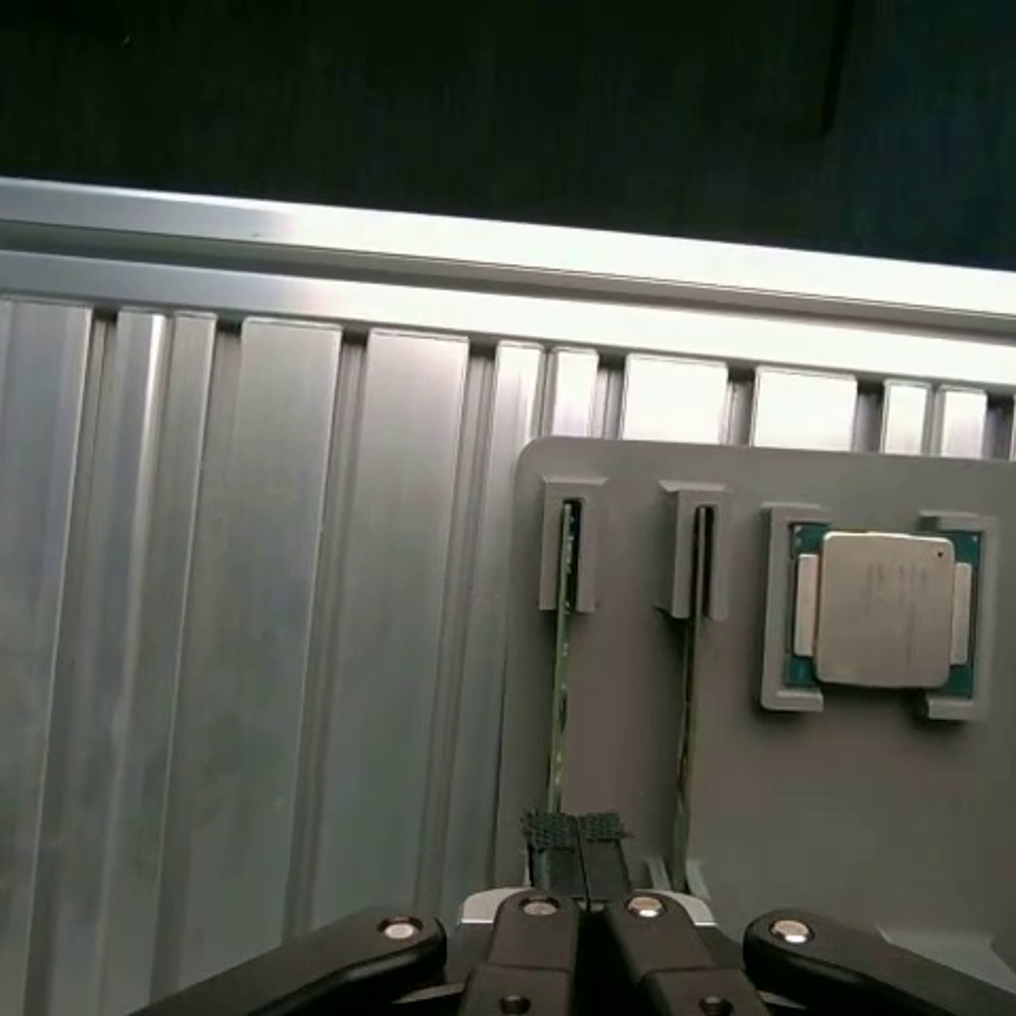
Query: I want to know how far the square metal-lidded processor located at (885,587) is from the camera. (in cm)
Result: Looks like 23.2 cm.
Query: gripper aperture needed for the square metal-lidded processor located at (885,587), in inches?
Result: Probably around 1.5 in.
